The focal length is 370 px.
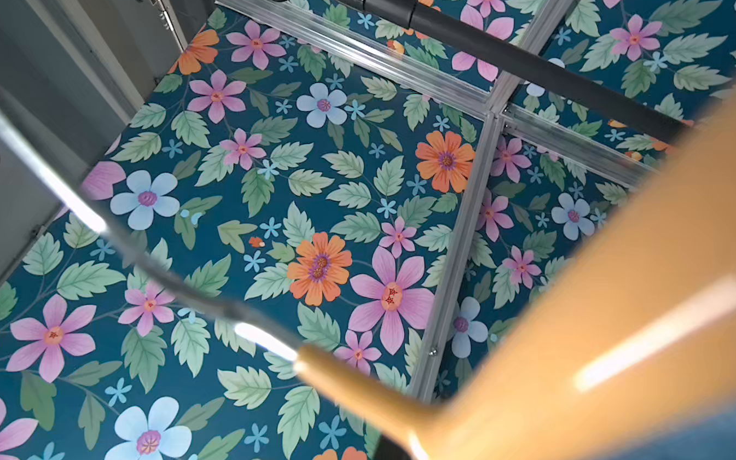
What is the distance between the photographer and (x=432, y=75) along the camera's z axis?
0.66 meters

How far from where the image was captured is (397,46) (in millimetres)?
643

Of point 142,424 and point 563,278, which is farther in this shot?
point 142,424

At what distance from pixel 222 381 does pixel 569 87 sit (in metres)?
0.52

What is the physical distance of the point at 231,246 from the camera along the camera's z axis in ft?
1.87

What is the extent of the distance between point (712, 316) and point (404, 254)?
21.90 inches

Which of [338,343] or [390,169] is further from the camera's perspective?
[390,169]

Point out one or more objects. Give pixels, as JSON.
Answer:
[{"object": "wooden hanger", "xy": [668, 285]}]

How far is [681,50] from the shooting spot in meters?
0.44

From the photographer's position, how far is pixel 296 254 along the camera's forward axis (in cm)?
57.6

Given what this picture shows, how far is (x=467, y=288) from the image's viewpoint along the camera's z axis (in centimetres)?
58.9

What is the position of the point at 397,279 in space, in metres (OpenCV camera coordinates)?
(0.050, 0.070, 0.579)

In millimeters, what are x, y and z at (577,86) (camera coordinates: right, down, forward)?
(186, -119, 299)

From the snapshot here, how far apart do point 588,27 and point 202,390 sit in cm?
69.2

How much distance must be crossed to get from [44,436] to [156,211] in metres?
0.27

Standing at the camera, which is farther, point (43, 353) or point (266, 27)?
point (266, 27)

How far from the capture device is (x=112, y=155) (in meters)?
0.60

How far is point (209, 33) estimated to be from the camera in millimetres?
680
